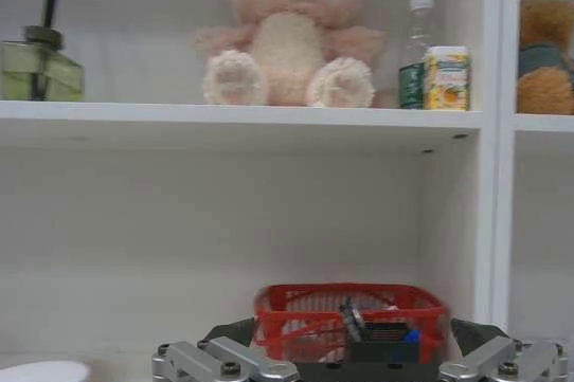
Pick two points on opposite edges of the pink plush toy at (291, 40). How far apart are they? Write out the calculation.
Real span ≈ 24.1 cm
Edges: (197, 40), (383, 40)
Span in pixels = 383 − 197 = 186 px
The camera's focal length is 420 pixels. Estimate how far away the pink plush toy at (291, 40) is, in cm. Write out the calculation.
Depth = focal length × real span ÷ span in pixels = 420 × 24.1 ÷ 186 = 54.4 cm
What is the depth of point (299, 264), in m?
0.68
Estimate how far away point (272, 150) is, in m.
0.64
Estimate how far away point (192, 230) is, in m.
0.67
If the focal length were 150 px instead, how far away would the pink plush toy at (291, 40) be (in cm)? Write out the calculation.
Depth = focal length × real span ÷ span in pixels = 150 × 24.1 ÷ 186 = 19.4 cm
